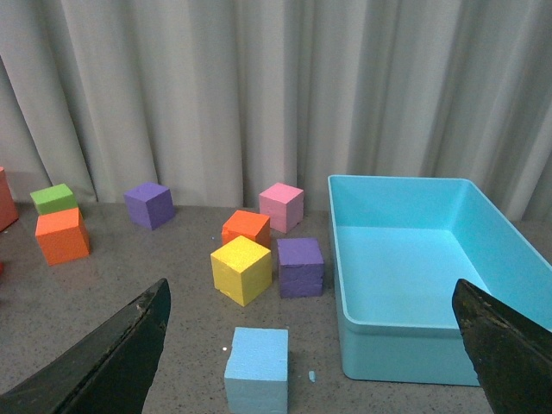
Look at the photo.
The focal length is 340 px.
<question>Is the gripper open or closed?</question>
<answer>The gripper is open.</answer>
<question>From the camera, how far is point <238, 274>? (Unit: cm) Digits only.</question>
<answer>43.9</answer>
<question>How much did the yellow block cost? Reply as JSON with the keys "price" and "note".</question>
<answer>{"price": null, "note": "The price can't be told from the photo."}</answer>
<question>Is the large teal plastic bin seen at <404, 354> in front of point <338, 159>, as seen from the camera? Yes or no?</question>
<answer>Yes</answer>
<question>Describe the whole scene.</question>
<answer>Several colored blocks, including orange, purple, pink, green, yellow and light blue ones, are spread over a speckled gray-brown surface. An empty light blue plastic bin stands on the right, and a pale gray curtain hangs across the back. Two dark gripper fingers reach in from the lower corners.</answer>
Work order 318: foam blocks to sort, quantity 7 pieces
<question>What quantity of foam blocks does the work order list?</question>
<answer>7 pieces</answer>
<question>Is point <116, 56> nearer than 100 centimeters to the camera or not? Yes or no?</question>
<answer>Yes</answer>
